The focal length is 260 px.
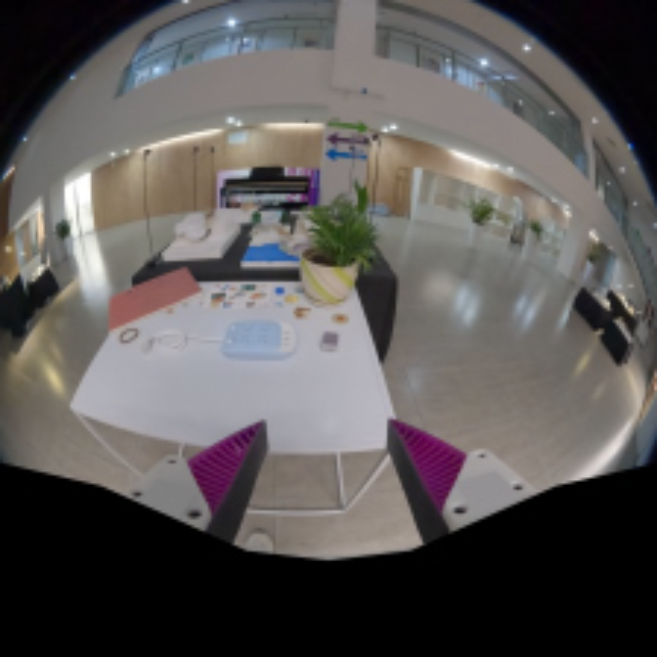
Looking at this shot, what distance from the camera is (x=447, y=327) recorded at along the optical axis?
7.439 ft

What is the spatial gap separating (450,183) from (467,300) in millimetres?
4128

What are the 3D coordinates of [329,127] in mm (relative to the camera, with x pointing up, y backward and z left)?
(2846, -2818, -15)

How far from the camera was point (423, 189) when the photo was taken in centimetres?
514.6

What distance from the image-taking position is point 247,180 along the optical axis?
3.465 m

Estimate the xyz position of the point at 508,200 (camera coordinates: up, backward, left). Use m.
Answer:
(3.529, -5.111, -5.019)

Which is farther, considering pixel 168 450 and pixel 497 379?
pixel 497 379

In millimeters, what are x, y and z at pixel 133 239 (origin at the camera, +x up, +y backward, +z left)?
(1824, -3863, 4030)

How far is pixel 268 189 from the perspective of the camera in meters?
3.545

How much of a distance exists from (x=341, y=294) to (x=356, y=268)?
9.0 centimetres

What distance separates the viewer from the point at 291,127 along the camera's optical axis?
13.502 ft

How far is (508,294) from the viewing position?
3.094m

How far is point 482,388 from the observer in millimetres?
1664

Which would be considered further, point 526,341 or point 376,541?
point 526,341

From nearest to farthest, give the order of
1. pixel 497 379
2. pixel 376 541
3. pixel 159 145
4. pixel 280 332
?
pixel 280 332, pixel 376 541, pixel 497 379, pixel 159 145

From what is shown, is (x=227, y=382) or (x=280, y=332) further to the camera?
(x=280, y=332)

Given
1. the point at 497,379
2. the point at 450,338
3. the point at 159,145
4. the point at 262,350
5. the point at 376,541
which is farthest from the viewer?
the point at 159,145

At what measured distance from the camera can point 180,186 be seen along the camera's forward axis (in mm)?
4468

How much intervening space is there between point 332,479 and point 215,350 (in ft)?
3.018

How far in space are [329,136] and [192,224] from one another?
2943 mm

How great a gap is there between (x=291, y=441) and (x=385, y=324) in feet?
2.784

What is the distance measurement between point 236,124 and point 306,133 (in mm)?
1518

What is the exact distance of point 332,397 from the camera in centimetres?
53.0
